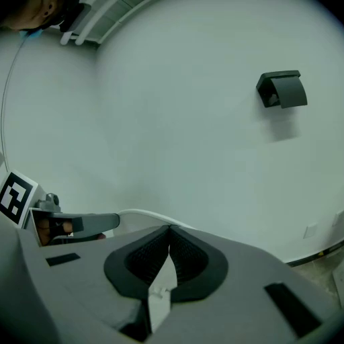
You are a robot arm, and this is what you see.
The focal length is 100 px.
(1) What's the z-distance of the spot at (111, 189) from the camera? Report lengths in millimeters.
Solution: The camera is 742 millimeters from the spot at (111, 189).
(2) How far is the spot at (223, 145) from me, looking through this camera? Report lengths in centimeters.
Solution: Depth: 39.7 centimeters.
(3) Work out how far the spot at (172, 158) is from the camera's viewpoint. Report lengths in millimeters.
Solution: It's roughly 519 millimeters from the lens.
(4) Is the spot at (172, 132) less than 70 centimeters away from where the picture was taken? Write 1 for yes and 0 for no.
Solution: 1
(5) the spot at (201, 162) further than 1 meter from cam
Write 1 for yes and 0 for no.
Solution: 0
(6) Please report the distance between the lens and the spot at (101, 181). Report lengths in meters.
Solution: That's 0.692 meters.
